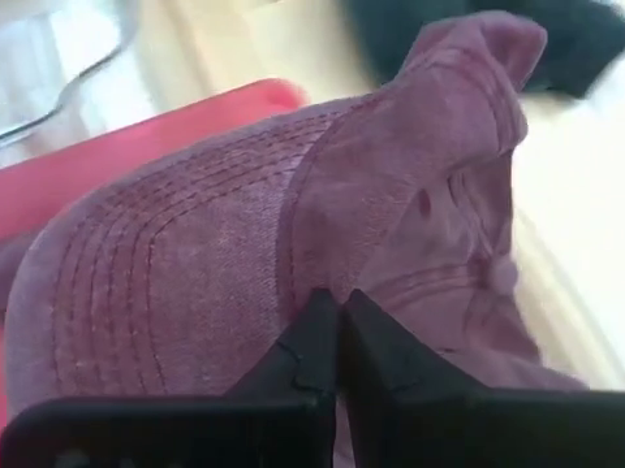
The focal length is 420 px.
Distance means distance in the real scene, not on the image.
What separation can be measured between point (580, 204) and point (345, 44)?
0.210 metres

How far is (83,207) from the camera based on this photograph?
11.1 cm

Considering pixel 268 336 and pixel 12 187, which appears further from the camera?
pixel 12 187

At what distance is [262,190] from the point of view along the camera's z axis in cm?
11.0

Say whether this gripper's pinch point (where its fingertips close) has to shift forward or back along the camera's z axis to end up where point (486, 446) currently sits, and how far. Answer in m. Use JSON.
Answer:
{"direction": "back", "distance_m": 0.071}

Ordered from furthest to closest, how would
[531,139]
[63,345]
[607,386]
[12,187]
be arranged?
1. [531,139]
2. [607,386]
3. [12,187]
4. [63,345]

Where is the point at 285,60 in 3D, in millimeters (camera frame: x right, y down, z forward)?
(-21, -134, 323)

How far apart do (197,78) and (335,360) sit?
294 mm

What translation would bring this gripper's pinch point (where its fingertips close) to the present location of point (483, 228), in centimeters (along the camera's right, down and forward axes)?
(4.8, -2.1, 2.7)

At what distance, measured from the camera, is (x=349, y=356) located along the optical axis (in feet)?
0.266

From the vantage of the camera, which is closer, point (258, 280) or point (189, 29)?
point (258, 280)

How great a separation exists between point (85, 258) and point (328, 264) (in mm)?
63

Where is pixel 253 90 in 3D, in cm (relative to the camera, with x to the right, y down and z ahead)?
(-3.4, -8.2, 23.9)

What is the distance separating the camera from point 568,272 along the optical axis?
0.955 feet

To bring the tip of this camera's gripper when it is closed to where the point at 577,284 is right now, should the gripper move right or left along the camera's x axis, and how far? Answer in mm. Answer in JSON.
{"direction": "right", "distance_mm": 172}

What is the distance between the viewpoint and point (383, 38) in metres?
0.309

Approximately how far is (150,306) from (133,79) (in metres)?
0.259

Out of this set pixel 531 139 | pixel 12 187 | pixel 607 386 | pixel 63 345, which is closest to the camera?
pixel 63 345

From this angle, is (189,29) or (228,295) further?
(189,29)

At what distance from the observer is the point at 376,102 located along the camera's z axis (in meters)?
0.111

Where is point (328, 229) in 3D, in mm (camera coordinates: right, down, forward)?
(4, -1, 102)

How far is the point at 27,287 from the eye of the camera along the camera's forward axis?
10.6cm

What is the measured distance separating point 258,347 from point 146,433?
0.073 meters

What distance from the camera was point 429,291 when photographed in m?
0.122

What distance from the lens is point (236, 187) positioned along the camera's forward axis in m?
0.111

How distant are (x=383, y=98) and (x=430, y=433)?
86 mm

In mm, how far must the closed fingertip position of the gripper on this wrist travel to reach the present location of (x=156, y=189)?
57
